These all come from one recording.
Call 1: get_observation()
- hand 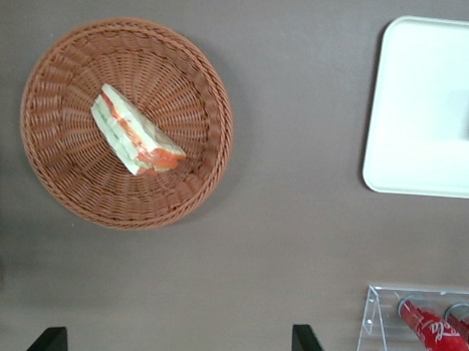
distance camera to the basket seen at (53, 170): 55.8 cm
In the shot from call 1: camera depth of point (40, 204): 61.4 cm
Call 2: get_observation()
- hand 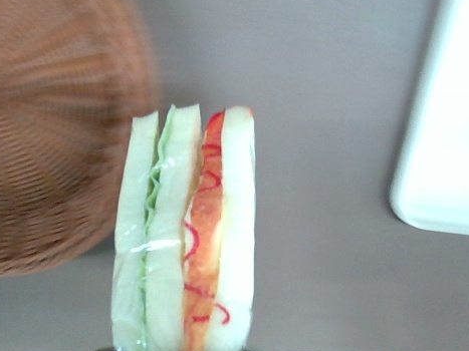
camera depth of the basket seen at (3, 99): 31.8 cm
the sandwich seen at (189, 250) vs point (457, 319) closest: the sandwich seen at (189, 250)
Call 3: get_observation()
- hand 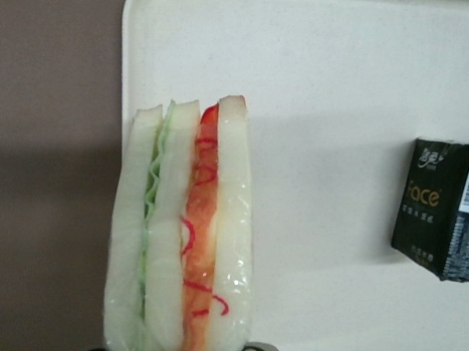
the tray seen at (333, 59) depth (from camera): 23.2 cm
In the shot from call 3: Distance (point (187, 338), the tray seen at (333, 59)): 18.5 cm
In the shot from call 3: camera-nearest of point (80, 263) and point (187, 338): point (187, 338)
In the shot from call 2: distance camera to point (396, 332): 40.5 cm
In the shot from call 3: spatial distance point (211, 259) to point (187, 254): 0.7 cm
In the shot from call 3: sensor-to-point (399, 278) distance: 25.9 cm
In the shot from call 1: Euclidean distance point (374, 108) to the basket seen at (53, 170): 48.5 cm
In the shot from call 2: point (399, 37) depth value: 31.3 cm
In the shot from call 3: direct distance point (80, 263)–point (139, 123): 12.7 cm
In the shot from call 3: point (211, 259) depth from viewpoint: 11.3 cm
